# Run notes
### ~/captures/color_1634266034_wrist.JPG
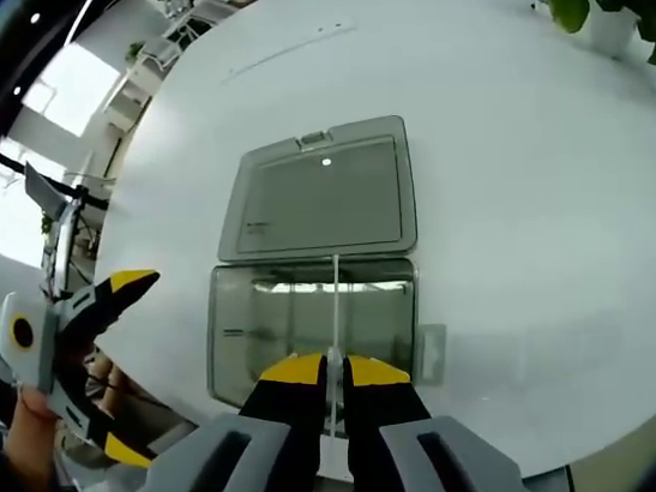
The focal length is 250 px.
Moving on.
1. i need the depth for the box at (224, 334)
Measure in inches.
approx. 7.7 inches
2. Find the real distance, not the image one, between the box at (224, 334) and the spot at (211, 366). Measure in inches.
approx. 1.2 inches
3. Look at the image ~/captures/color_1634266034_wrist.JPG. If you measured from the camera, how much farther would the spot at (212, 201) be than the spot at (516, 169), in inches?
approx. 5.2 inches
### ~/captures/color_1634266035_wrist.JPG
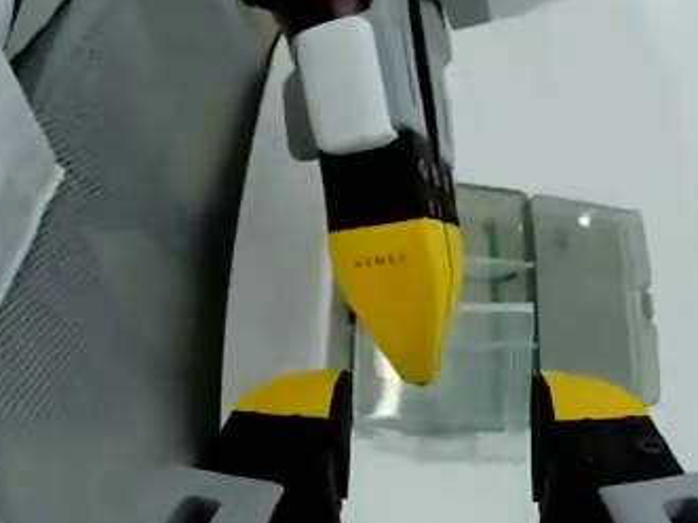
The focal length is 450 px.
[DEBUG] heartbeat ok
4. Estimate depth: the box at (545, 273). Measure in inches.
approx. 11.5 inches
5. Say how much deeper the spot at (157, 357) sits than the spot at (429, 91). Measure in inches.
approx. 4.6 inches
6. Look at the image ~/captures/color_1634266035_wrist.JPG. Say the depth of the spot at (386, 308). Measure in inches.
approx. 4.5 inches
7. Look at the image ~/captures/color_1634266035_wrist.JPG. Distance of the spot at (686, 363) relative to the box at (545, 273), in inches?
approx. 7.3 inches
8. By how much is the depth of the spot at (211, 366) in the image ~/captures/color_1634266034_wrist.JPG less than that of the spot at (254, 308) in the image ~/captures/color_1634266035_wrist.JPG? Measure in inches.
4.5 inches
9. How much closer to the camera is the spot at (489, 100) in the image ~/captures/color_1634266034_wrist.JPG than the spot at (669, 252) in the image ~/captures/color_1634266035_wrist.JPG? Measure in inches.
6.2 inches
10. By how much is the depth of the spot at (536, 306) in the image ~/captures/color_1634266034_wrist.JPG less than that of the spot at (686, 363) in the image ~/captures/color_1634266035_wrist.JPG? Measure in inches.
7.1 inches
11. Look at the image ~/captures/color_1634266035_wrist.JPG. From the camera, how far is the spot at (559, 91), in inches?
approx. 14.4 inches
